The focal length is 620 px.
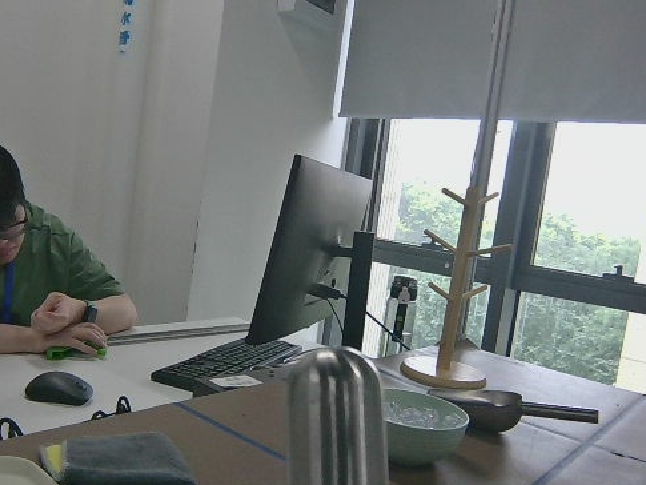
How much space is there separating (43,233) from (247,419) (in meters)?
0.898

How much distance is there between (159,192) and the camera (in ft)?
8.109

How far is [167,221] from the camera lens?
96.31 inches

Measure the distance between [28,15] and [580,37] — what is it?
6.846ft

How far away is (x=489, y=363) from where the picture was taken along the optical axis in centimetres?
126.8

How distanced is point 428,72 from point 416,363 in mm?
1907

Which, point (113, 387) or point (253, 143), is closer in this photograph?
point (113, 387)

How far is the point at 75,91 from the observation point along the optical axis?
2494mm

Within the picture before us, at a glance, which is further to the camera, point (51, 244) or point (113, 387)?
point (51, 244)

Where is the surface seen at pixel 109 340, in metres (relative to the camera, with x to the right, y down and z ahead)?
(-0.480, 0.221, 1.372)

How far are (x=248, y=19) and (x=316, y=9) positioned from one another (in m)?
0.413

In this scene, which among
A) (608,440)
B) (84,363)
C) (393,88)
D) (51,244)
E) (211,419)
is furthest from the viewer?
(393,88)

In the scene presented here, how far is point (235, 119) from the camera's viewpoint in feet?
8.037

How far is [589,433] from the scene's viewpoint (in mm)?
896

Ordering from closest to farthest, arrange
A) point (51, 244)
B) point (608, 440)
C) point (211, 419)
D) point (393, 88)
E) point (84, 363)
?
1. point (211, 419)
2. point (608, 440)
3. point (84, 363)
4. point (51, 244)
5. point (393, 88)

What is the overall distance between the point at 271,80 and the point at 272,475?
7.159ft

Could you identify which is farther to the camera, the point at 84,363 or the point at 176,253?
the point at 176,253

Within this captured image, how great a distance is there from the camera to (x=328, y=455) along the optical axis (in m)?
0.124

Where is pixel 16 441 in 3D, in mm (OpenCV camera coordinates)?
(-310, 202, 610)

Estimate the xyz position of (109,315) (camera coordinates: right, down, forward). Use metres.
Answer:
(-0.496, 0.169, 1.420)

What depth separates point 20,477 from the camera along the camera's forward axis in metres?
0.533

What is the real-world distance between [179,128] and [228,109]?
8.17 inches

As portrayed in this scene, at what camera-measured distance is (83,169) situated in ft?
8.404
